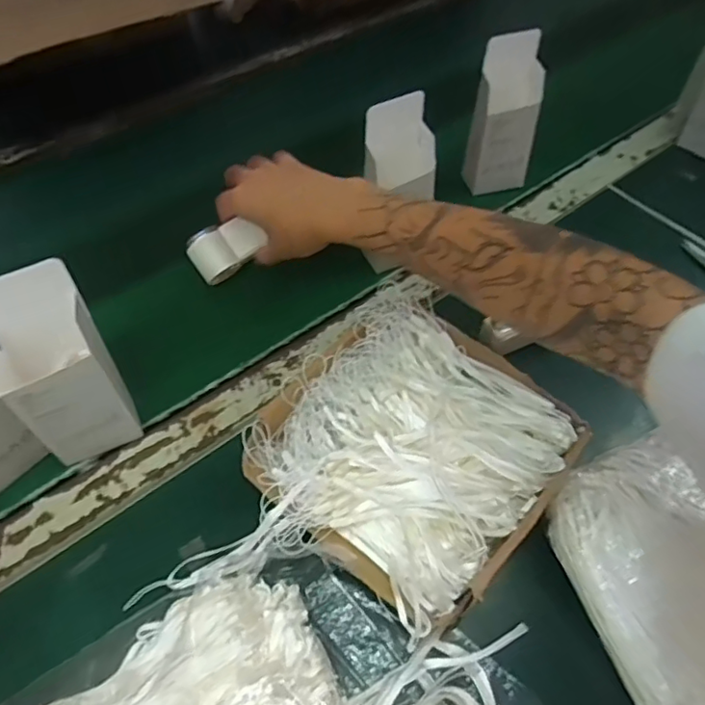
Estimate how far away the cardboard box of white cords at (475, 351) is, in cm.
43.6
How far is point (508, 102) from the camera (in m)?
0.58
